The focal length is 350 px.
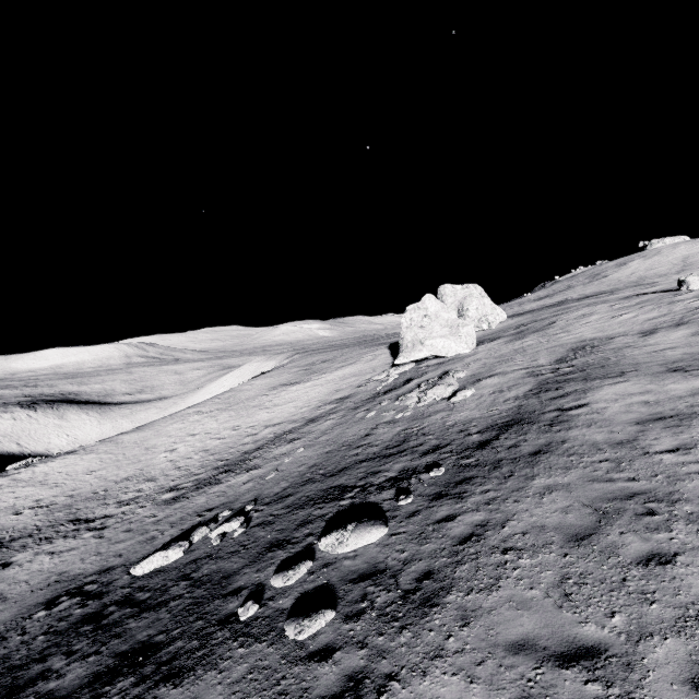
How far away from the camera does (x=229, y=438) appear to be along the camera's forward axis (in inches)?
1292

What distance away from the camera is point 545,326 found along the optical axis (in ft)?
98.3

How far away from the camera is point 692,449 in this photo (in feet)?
27.2

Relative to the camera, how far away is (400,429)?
696 inches

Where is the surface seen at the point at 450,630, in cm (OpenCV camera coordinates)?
(167, 464, 577)

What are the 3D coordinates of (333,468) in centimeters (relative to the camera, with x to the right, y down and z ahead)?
(-74, 553, 1631)

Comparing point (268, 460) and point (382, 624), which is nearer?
point (382, 624)

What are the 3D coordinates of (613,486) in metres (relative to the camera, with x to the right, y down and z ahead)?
(5.99, 3.11, 7.93)

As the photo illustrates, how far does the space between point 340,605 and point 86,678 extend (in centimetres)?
647

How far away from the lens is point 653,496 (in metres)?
7.22

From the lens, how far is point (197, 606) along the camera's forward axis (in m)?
9.42

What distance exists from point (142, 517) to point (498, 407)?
21.3 m

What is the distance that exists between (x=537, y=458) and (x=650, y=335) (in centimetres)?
1420

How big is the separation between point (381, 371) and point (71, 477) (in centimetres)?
3114

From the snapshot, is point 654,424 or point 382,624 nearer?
point 382,624

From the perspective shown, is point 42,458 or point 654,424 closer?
point 654,424

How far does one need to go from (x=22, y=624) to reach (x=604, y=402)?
22.2 meters

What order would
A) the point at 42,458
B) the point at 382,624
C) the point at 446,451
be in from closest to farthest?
1. the point at 382,624
2. the point at 446,451
3. the point at 42,458

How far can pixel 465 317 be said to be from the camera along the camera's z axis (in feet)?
132

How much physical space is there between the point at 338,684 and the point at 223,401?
4453 centimetres

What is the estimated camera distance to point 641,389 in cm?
1232

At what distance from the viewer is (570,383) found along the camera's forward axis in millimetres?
14891

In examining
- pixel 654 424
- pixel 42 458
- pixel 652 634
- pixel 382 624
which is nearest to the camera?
pixel 652 634
